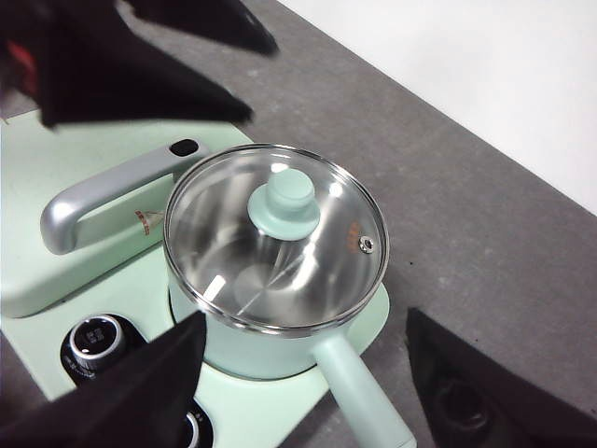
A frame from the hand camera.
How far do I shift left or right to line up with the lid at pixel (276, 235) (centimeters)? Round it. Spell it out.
left by two centimetres
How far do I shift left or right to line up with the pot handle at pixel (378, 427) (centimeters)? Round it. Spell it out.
right by four centimetres
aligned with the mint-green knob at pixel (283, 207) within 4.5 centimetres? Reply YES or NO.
YES
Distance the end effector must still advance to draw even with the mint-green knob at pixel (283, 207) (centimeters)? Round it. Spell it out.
fourteen centimetres
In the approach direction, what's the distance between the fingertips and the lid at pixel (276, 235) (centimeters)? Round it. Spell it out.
fourteen centimetres
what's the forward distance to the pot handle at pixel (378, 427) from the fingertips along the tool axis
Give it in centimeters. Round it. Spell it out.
eight centimetres
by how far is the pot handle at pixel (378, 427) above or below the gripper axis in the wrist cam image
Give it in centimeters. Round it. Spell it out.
down by thirteen centimetres
